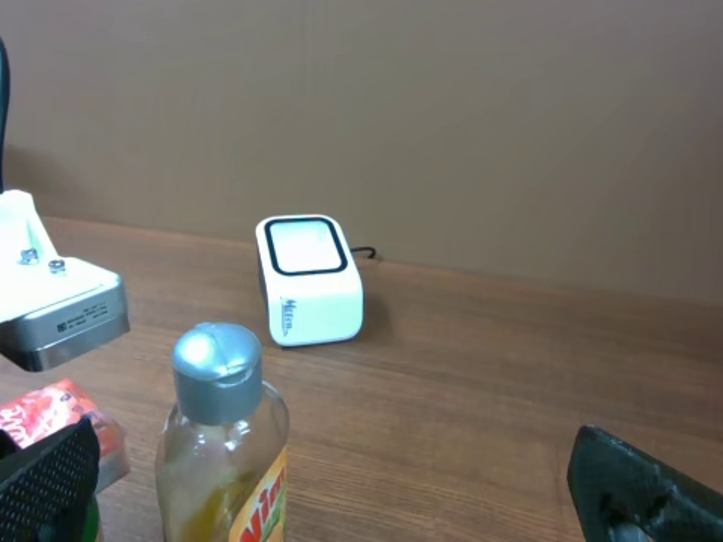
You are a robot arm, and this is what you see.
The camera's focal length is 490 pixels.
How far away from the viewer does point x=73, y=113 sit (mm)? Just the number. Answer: 646
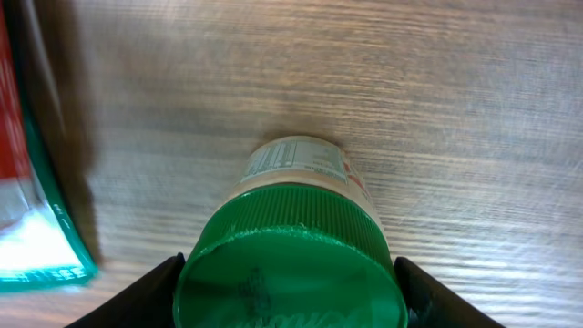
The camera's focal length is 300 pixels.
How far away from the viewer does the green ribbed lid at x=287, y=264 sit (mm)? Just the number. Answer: 72
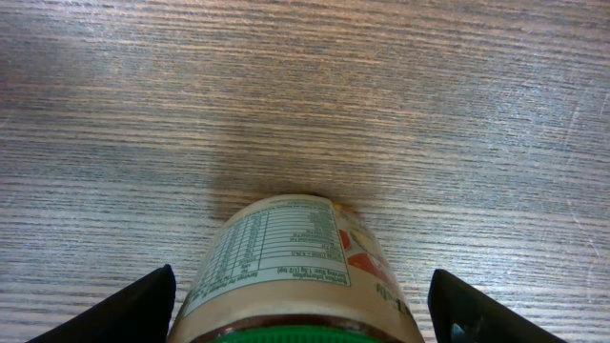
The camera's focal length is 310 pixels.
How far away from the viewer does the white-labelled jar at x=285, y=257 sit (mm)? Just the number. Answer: 71
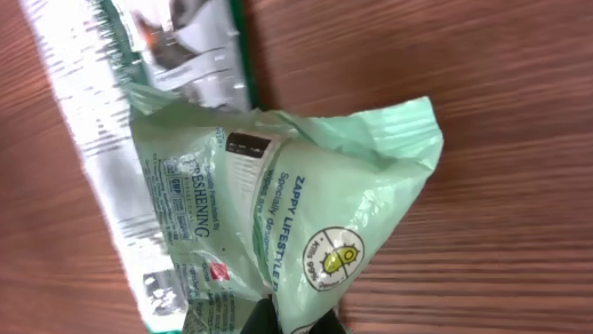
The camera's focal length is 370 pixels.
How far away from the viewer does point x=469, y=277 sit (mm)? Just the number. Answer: 167
